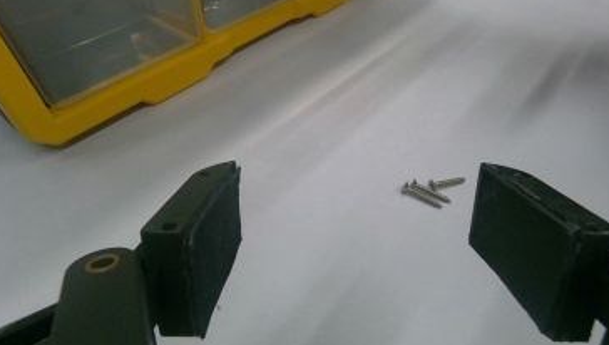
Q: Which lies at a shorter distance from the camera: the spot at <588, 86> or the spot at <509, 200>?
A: Pretty sure it's the spot at <509, 200>.
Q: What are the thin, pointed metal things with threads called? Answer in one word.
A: Screws
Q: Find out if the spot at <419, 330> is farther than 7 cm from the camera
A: Yep.
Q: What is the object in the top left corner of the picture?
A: A yellow case with clear panels
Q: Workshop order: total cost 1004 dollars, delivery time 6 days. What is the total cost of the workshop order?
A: 1004 dollars
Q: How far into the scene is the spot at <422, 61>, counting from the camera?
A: The spot at <422, 61> sits about 31.1 cm away.
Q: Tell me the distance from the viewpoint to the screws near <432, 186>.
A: It's roughly 21.2 cm from the lens.
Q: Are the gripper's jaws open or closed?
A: The gripper's jaws are open.
